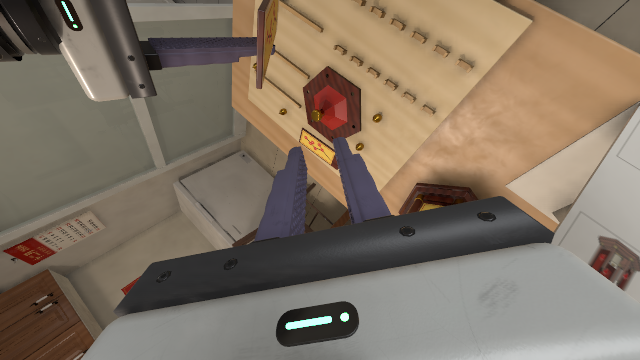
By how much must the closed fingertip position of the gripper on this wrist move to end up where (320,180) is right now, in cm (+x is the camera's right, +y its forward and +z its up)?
(0.2, 56.5, -2.5)

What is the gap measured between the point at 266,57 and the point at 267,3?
3.9 centimetres

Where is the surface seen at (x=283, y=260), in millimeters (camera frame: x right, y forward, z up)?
(-12, 72, -25)

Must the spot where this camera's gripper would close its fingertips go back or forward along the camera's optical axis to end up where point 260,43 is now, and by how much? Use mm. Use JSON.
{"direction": "back", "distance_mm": 42}

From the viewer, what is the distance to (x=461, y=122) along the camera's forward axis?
1.405ft

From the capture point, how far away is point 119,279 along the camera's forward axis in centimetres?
210.3

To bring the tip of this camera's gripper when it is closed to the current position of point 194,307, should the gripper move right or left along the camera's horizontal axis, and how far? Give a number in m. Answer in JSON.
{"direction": "left", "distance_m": 0.035}

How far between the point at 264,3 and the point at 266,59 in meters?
0.04

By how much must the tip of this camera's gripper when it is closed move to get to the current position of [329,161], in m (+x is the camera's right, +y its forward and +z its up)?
(0.029, 0.471, 0.032)

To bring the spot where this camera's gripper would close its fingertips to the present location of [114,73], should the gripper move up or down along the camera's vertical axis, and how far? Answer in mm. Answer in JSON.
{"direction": "up", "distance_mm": 62}

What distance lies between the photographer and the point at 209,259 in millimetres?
80

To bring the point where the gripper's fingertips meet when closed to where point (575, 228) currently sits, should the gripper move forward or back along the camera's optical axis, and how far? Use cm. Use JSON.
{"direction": "forward", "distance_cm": 4.3}

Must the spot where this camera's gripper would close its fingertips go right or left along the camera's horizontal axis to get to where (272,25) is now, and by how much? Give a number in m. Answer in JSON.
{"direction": "left", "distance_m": 0.045}

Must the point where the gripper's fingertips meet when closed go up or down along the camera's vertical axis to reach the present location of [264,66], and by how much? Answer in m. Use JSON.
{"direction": "up", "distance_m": 0.070}

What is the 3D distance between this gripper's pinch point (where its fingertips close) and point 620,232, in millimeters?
340

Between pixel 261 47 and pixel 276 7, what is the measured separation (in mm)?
108

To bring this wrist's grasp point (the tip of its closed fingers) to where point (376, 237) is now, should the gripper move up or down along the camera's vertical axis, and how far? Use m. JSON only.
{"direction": "down", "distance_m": 0.042}

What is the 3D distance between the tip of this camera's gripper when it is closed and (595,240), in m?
0.32

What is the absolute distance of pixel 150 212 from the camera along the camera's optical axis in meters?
2.30

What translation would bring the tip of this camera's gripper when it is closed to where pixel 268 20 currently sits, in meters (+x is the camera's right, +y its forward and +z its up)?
(-0.040, -0.032, 0.100)
